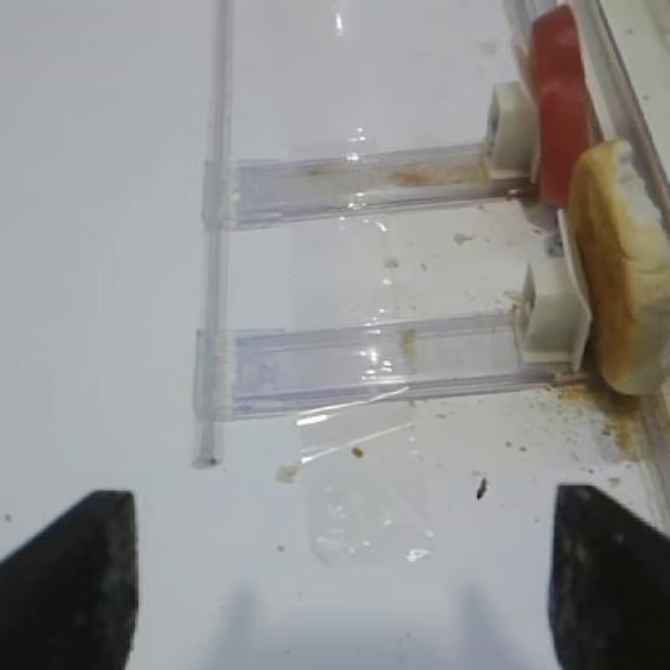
[request] Along the approach axis only, how far from the fingertips to the tomato slice at 557,65?
[reply] 0.246 m in the pointing direction.
[request] Gripper vs the tomato slice at 557,65 in the camera picture: move up or move down to point straight at it?
[reply] Go up.
[request] In the photo, does the tomato slice at 557,65 appear to the left of the hand? Return a boolean.
[reply] False
